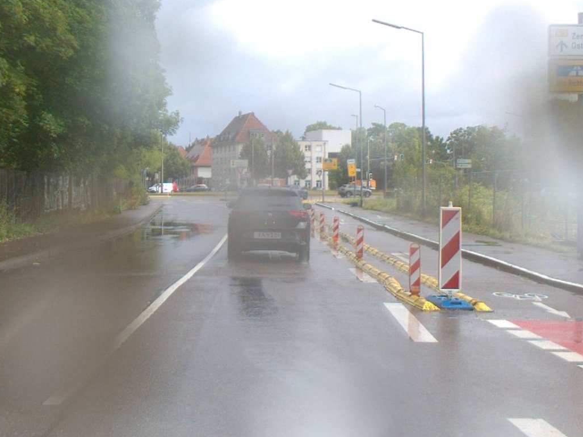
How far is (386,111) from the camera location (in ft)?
40.6

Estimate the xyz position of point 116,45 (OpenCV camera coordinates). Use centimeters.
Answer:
(-545, -512, 2805)

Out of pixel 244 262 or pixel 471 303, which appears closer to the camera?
pixel 471 303

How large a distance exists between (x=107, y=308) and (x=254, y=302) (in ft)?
23.0

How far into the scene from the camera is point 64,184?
1405 inches

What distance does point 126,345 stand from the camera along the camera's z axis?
29.7ft

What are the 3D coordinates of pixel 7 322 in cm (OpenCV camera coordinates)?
(-331, 115, 1057)

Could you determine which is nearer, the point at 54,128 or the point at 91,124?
the point at 54,128

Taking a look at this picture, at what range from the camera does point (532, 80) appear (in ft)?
67.9

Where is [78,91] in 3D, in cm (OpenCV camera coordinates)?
(-634, -359, 2687)

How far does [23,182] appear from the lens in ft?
97.1

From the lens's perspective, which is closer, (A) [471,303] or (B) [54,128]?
(A) [471,303]

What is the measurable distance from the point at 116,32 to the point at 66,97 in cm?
265

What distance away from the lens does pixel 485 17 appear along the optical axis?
2073 cm

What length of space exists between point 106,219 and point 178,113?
6.47 metres

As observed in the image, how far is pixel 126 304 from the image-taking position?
11785mm

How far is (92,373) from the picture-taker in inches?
297

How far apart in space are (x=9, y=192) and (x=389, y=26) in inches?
819

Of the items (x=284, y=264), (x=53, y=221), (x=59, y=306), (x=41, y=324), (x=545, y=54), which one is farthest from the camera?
(x=53, y=221)

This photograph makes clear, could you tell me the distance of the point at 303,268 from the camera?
18.7 metres

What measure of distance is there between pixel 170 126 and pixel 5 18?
1995 centimetres

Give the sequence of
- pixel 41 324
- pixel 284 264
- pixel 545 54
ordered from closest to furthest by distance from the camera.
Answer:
pixel 41 324, pixel 284 264, pixel 545 54

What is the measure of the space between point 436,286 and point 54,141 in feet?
52.8
